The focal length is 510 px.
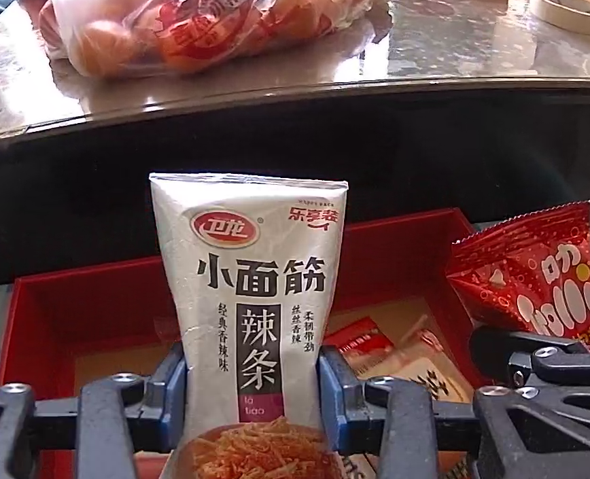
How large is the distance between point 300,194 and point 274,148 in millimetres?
147

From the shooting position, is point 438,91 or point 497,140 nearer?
point 438,91

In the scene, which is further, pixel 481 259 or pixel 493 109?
pixel 493 109

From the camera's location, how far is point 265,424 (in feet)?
0.422

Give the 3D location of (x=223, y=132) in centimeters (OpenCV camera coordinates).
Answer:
(-4.2, -6.3, 29.1)

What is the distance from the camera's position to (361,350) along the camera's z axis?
30.2 cm

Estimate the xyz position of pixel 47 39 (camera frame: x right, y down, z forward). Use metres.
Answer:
(-0.189, -0.156, 0.336)

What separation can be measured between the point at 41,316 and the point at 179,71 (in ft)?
0.568

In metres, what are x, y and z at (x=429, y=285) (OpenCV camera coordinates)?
(0.094, 0.032, 0.343)

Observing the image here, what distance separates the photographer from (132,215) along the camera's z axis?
325mm

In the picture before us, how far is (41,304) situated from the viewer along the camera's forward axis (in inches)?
11.00

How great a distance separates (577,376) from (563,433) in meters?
0.039

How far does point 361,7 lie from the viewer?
0.369m

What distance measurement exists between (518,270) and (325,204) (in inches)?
2.89

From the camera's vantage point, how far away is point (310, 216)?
16.3 centimetres

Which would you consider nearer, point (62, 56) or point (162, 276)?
point (162, 276)

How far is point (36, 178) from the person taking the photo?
11.32 inches

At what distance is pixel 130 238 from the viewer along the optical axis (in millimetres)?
338

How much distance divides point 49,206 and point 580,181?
0.424m

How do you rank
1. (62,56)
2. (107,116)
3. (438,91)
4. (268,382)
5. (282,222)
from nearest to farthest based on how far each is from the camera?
1. (268,382)
2. (282,222)
3. (107,116)
4. (438,91)
5. (62,56)

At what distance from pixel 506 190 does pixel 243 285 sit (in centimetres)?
30.3

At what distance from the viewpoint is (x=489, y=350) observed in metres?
0.157

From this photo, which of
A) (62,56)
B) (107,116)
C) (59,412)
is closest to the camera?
(59,412)
